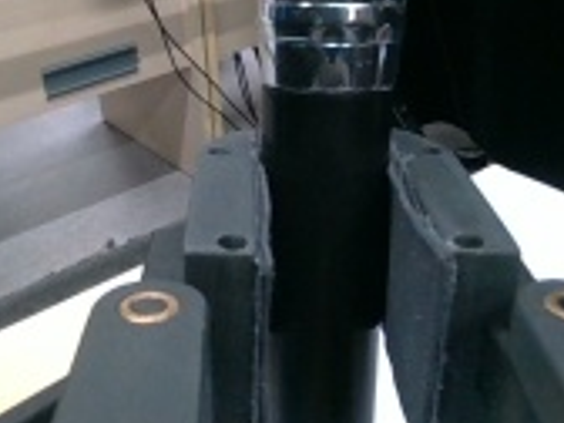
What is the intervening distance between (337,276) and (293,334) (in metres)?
0.01

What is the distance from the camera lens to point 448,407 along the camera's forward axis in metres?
0.08

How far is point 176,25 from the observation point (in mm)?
1536

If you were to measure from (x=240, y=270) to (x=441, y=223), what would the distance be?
0.077 feet

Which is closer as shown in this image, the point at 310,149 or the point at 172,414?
the point at 172,414

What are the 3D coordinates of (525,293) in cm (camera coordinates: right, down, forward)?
(2.4, 0.8, 7.5)

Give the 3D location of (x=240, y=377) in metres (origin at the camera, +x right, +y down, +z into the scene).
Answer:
(-0.005, 0.018, 0.082)

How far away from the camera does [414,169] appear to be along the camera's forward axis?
9.8 centimetres

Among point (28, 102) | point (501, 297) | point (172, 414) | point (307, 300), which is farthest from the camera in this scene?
point (28, 102)

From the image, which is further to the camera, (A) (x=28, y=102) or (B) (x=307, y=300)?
(A) (x=28, y=102)

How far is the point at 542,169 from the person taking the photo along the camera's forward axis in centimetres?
149.2

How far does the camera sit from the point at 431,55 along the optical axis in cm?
160.1

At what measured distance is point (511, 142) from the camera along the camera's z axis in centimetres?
152.3

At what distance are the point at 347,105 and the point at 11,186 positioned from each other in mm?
1898

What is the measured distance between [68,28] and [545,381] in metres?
1.44

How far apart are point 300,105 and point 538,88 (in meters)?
1.43

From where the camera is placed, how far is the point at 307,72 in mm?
91

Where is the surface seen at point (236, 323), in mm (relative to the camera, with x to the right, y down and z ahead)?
(-5, 12, 79)

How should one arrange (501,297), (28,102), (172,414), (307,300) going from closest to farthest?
(172,414), (501,297), (307,300), (28,102)

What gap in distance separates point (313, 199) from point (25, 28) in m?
1.37

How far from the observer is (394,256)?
0.314 ft

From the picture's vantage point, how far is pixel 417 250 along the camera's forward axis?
0.09 metres

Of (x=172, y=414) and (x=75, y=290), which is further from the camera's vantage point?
(x=75, y=290)
